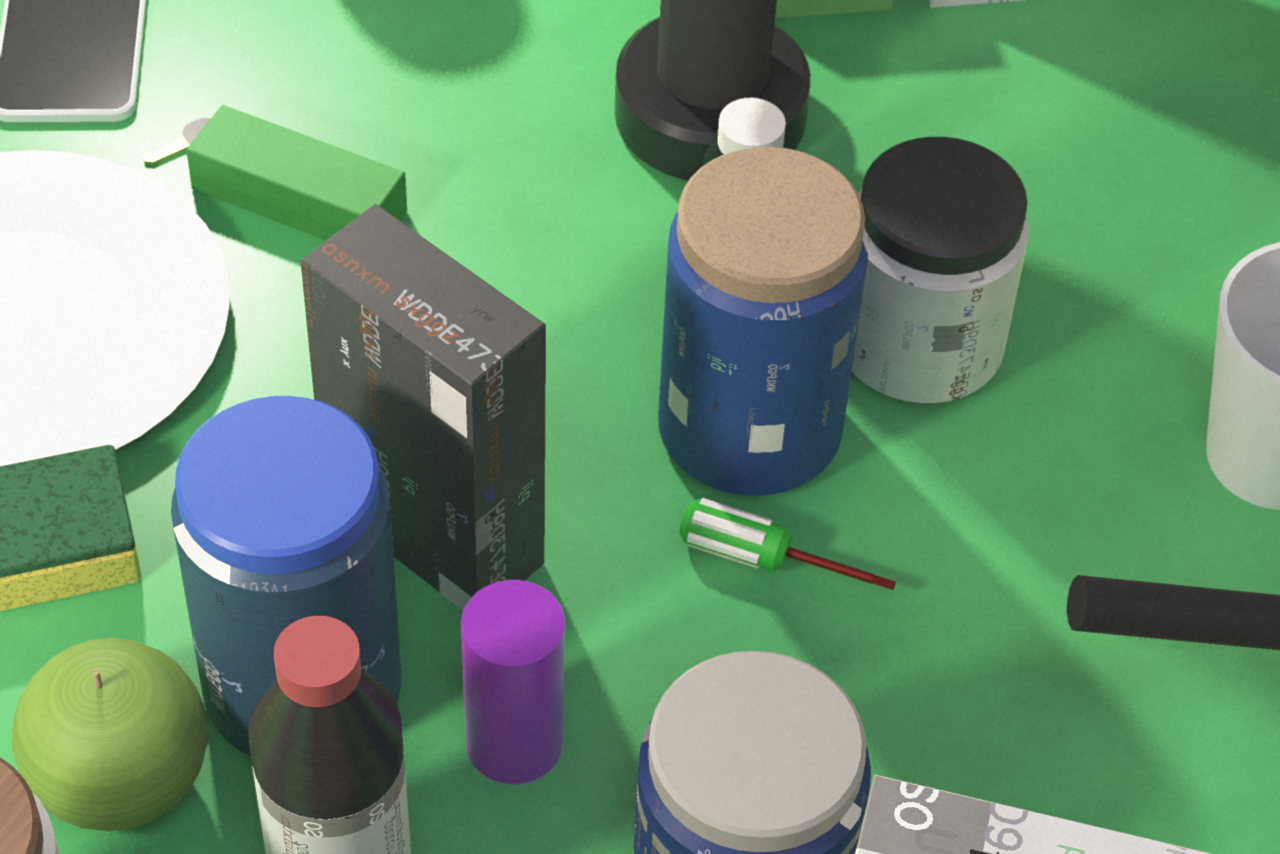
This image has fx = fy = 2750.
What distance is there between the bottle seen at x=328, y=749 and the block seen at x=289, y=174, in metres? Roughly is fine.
about 0.40 m
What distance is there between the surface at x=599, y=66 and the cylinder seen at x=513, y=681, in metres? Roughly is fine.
about 0.43 m
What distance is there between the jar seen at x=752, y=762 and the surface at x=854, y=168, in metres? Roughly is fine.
about 0.41 m
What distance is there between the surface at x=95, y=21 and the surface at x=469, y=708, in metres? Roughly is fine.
about 0.47 m
